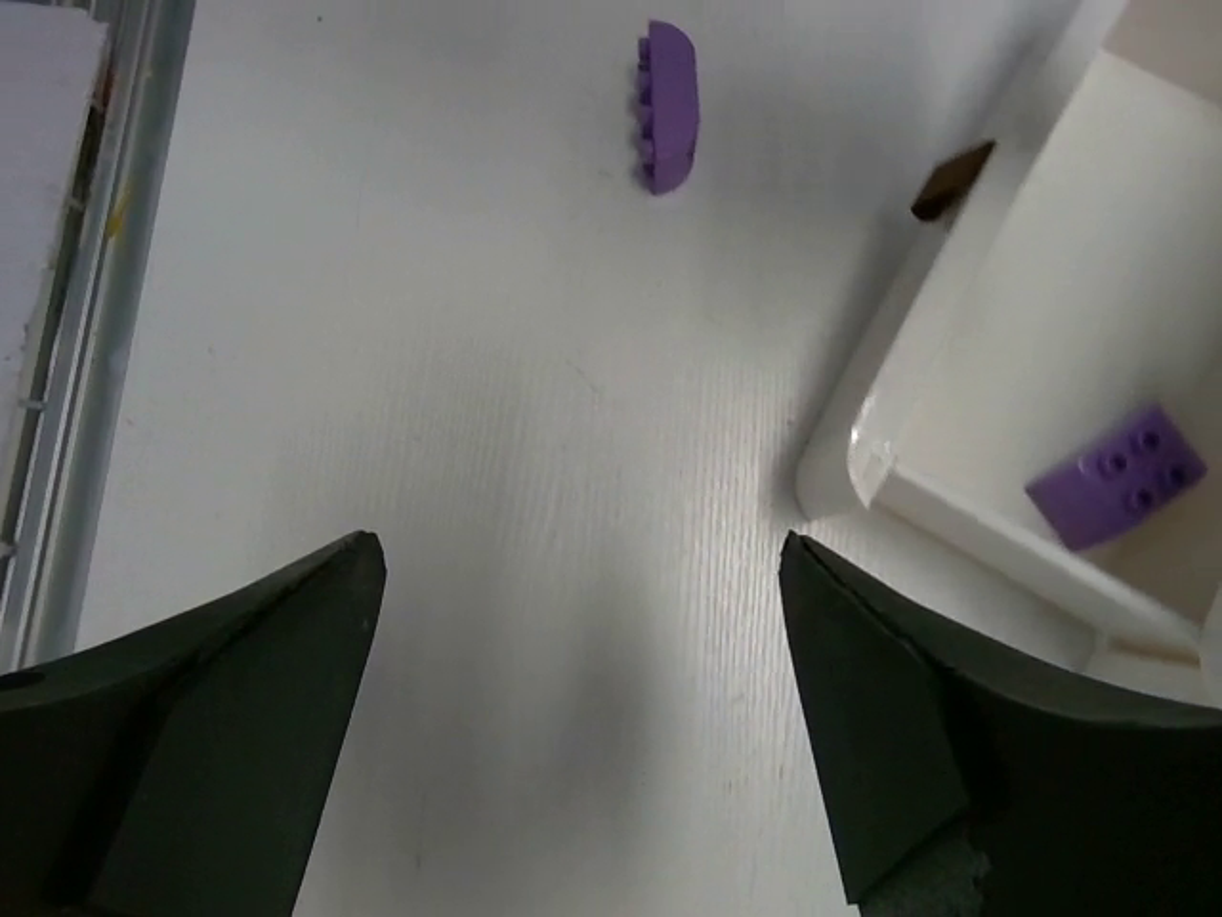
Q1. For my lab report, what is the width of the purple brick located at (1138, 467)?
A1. 33 millimetres

